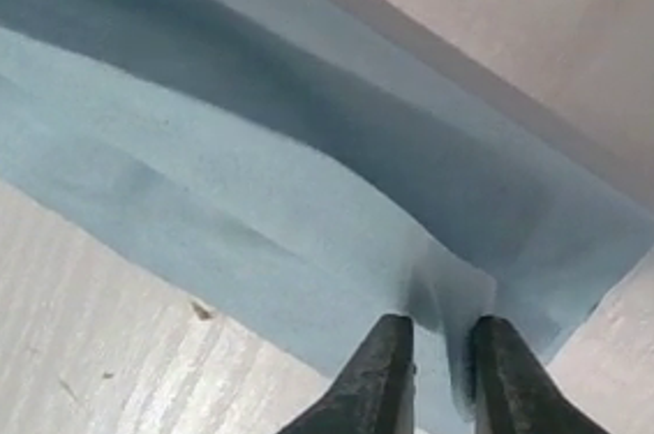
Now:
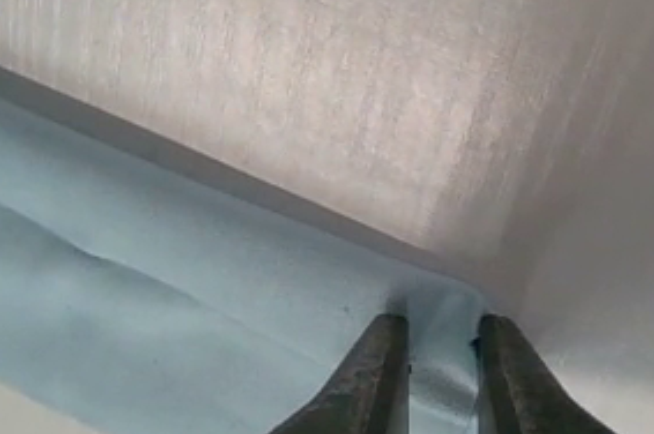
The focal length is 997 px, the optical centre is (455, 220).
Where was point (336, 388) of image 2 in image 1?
on the gripper
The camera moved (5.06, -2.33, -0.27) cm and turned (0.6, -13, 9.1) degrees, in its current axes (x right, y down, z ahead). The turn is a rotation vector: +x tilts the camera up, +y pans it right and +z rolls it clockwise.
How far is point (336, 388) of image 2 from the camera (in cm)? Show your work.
In image 1: it moves with the camera, so can't triangulate
Depth ≈ 11.1 cm
